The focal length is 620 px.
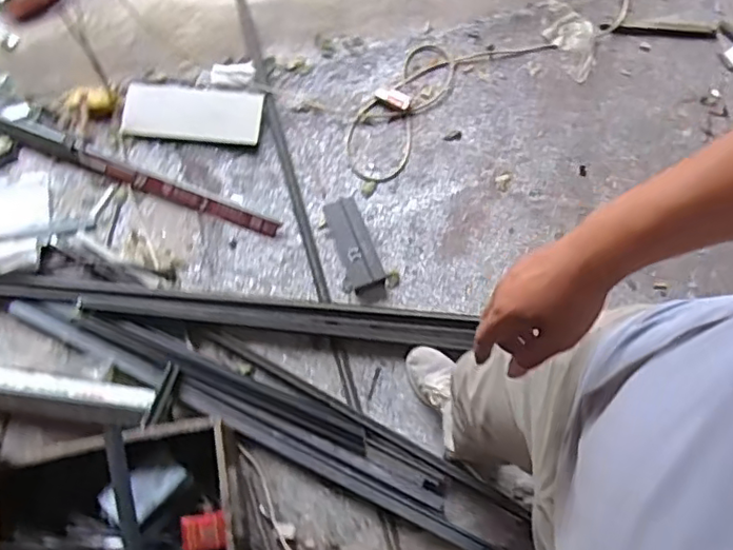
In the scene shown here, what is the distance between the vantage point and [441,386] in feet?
4.339

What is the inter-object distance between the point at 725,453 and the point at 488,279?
1.250m

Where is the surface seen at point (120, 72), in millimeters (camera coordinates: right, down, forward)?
(-621, -512, 1585)

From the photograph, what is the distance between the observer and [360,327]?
1.390m

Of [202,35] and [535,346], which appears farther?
[202,35]

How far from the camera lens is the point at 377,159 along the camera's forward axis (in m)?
1.574

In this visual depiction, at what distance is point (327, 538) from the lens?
128.5cm

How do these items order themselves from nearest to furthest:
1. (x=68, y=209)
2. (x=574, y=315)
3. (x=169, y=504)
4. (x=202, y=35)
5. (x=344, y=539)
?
(x=574, y=315), (x=169, y=504), (x=344, y=539), (x=68, y=209), (x=202, y=35)

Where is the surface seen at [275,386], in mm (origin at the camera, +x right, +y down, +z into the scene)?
(-196, 239, 1345)

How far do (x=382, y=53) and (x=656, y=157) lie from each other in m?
0.778

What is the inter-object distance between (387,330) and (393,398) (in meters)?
0.151

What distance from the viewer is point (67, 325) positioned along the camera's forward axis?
4.512 ft

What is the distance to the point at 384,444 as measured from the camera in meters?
1.327

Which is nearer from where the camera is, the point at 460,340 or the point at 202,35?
the point at 460,340

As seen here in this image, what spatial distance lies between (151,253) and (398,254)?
1.904 feet

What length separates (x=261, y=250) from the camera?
148.4cm

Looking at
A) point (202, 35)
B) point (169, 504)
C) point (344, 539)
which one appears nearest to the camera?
point (169, 504)

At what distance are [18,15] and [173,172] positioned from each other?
0.538 metres

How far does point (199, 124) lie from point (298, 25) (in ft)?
1.269

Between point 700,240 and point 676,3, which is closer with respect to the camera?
point 700,240

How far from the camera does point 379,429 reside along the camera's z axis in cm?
134.1

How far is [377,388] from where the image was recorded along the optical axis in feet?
4.550

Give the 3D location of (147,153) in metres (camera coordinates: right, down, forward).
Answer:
(-0.536, -0.298, 1.539)
